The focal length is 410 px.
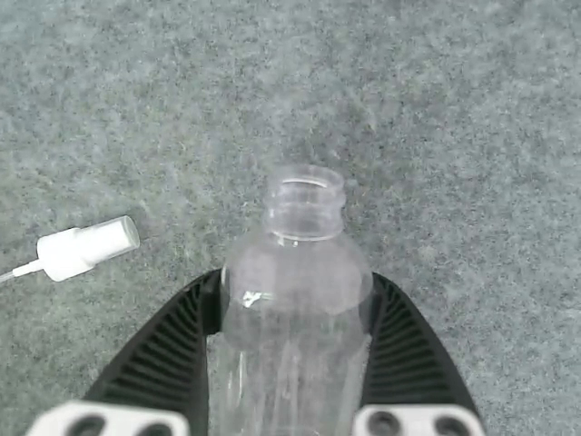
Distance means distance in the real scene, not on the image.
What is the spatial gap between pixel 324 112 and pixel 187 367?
168 millimetres

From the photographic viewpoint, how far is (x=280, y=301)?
120 mm

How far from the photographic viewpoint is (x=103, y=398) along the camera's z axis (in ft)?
0.260

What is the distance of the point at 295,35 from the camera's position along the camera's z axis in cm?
23.2

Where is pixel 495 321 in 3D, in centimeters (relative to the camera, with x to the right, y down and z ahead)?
(10.3, 5.4, 21.7)

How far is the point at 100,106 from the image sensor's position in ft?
0.738

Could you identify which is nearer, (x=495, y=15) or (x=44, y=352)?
(x=44, y=352)

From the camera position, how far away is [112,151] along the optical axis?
8.74 inches

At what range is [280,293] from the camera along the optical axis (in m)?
0.120

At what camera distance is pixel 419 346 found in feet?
0.318

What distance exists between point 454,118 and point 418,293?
0.099 metres

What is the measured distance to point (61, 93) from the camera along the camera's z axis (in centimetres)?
22.5

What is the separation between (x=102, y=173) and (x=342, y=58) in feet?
0.480

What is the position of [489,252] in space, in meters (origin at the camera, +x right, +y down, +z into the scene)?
(0.102, 0.018, 0.221)

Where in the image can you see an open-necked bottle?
[298,259]

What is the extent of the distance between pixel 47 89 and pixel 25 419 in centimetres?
17.3
